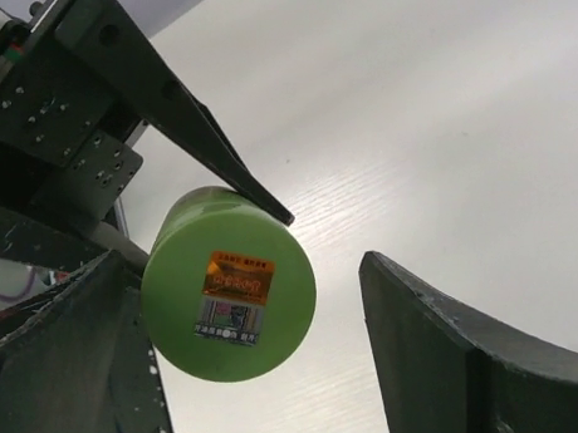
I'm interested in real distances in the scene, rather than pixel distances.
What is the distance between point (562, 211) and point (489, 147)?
81mm

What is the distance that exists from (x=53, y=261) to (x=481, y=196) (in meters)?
0.368

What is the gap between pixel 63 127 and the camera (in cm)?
17.9

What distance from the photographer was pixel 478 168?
1.474 ft

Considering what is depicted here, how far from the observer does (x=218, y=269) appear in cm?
13.8

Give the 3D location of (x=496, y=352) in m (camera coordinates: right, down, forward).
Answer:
(0.032, 0.021, 0.079)

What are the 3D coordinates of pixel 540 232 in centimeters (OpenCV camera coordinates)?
(20.5, 1.3, 41.5)

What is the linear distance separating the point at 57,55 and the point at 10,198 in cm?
6.2

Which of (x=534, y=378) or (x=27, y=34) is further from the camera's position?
(x=27, y=34)

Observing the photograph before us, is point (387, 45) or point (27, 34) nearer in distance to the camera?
point (27, 34)

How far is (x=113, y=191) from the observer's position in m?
0.234

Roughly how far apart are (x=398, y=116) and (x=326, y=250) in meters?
0.152

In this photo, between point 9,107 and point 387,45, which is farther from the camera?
point 387,45

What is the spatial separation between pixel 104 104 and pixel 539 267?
1.182ft

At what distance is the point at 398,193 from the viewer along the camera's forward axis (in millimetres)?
471

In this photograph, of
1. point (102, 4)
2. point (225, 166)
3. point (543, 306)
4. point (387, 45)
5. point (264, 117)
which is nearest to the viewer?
point (102, 4)

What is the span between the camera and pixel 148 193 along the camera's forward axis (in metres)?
0.596

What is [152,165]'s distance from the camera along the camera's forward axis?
608 millimetres

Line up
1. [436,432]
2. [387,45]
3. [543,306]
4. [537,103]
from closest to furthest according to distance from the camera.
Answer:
1. [436,432]
2. [543,306]
3. [537,103]
4. [387,45]

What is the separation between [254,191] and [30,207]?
0.089 m

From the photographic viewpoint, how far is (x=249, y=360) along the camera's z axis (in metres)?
0.146

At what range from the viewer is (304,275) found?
144 mm

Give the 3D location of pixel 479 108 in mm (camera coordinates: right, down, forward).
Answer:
(176, -101, 464)
